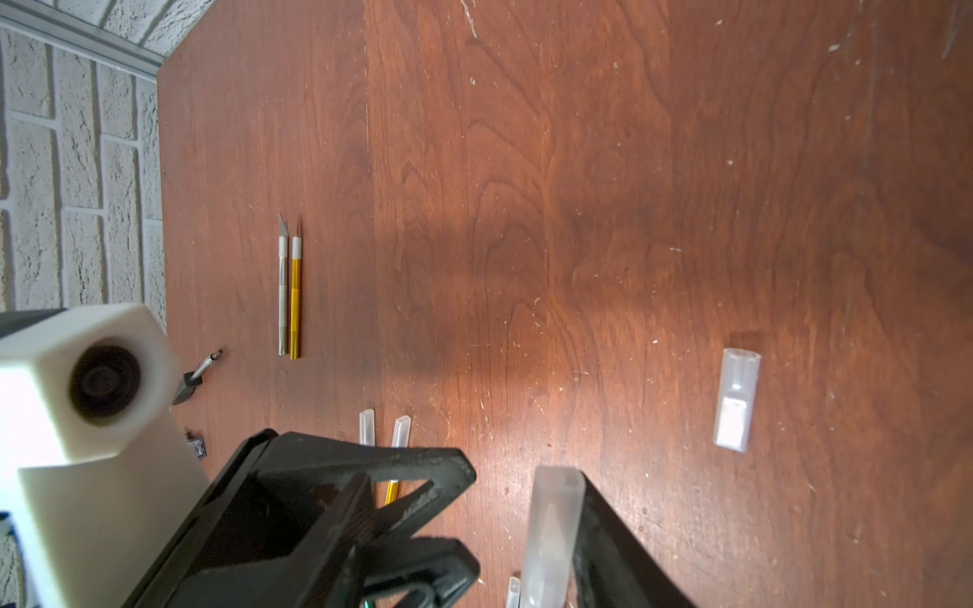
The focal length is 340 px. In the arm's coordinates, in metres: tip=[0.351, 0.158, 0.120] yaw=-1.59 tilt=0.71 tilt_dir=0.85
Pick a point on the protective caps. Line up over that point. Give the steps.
Protective caps: at (735, 400)
Going straight down, the gripper lands at: (582, 393)
Offset right in the picture ≈ 0.067 m
Offset up in the picture ≈ 0.011 m (measured in the arm's xy plane; from this camera angle, the point appears below the landing spot)
Picture right, in the arm's axes = (cos(yaw), sin(yaw)) = (cos(-1.59), sin(-1.59)) = (-0.019, -1.000)
Picture up, in the arm's axes = (-sin(yaw), cos(yaw)) = (1.000, -0.019)
Move = offset right · picture right + offset up · picture up = 0.067 · (-0.019, -1.000) + 0.011 · (1.000, -0.019) = (0.010, -0.067) m
New position = tip + move = (0.351, 0.158) + (0.010, -0.067) = (0.361, 0.091) m
Distance to move = √(0.010² + (-0.067)²) = 0.068 m
Lined up to begin with (within 0.02 m)? 0.068 ≥ 0.02, so no
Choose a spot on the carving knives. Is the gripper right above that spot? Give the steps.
Carving knives: at (295, 301)
Going straight down, the gripper lands at: (582, 393)
Offset right in the picture ≈ -0.275 m
Offset up in the picture ≈ 0.040 m
Picture right, in the arm's axes = (cos(yaw), sin(yaw)) = (cos(-1.59), sin(-1.59)) = (-0.019, -1.000)
Picture up, in the arm's axes = (-sin(yaw), cos(yaw)) = (1.000, -0.019)
Move = offset right · picture right + offset up · picture up = -0.275 · (-0.019, -1.000) + 0.040 · (1.000, -0.019) = (0.045, 0.274) m
New position = tip + move = (0.351, 0.158) + (0.045, 0.274) = (0.396, 0.432) m
Distance to move = √(0.045² + 0.274²) = 0.278 m
Lined up (within 0.02 m)? 0.278 ≥ 0.02, so no
